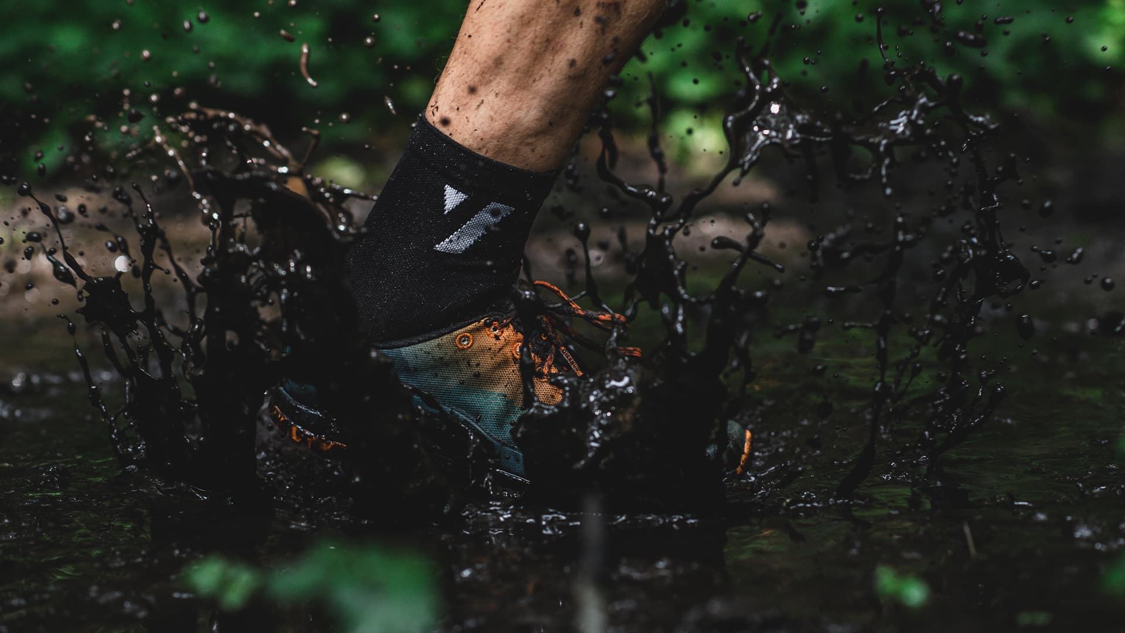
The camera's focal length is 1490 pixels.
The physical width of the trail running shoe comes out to 0.088 meters.
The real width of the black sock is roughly 0.093 meters.
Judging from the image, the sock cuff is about 0.085 meters long.
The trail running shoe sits 0.887 meters from the camera.
